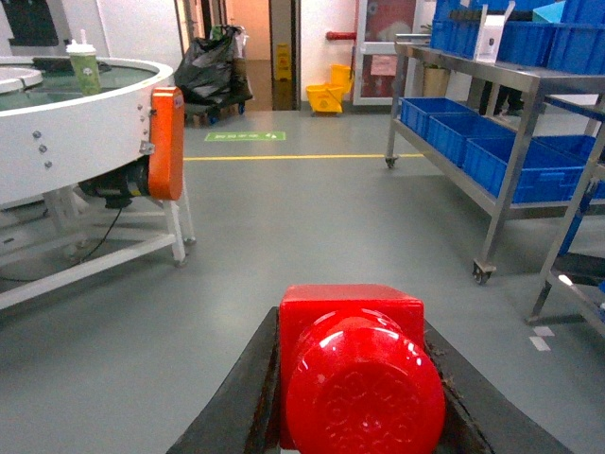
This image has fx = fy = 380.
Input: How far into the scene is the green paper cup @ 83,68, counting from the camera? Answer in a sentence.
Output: The green paper cup @ 83,68 lies at roughly 1.31m from the camera.
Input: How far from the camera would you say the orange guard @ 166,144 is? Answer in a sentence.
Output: From the viewpoint of this photo, the orange guard @ 166,144 is 1.46m away.
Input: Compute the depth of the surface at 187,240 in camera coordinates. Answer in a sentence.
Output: The surface at 187,240 is at a depth of 2.03m.
